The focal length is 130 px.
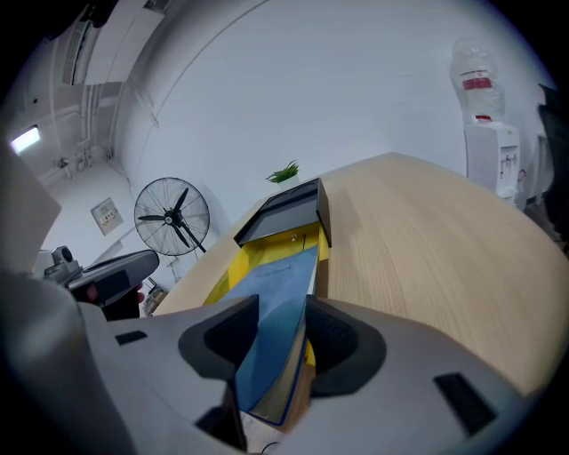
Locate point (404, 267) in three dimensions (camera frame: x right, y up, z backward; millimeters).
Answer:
(155, -48, -136)

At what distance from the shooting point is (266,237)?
0.864 feet

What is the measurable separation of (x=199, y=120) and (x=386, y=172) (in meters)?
1.290

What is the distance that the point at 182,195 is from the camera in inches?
40.08

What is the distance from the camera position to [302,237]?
294 mm

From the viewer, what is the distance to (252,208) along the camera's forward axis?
88.8 centimetres

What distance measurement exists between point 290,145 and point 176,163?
3.943 ft

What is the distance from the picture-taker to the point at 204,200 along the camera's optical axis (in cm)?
113.9

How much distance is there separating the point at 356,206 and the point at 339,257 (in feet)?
0.557

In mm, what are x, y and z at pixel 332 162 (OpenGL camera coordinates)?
(299, 423, -750)

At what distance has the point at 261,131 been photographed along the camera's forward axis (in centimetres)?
75.3

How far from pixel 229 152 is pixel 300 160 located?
21.17 inches

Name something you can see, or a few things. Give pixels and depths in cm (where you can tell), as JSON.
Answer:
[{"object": "notebook", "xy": [279, 275]}, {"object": "yellow box", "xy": [253, 253], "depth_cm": 32.4}]

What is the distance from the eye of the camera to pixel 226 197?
3.767 ft

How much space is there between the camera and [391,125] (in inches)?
20.23

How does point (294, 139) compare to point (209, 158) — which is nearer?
point (294, 139)

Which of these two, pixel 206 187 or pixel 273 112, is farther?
pixel 206 187

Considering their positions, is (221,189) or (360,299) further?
(221,189)
